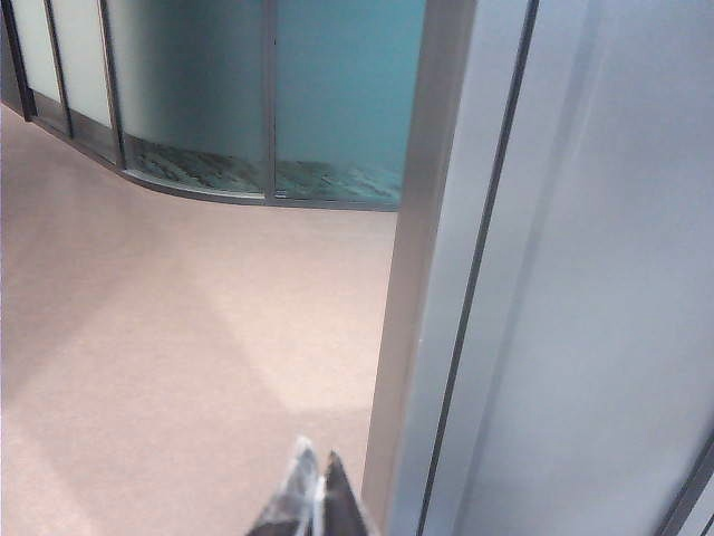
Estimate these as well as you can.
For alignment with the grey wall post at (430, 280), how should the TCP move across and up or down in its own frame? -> 42 mm right, then 59 mm down.
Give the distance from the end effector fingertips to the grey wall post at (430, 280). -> 187 mm.
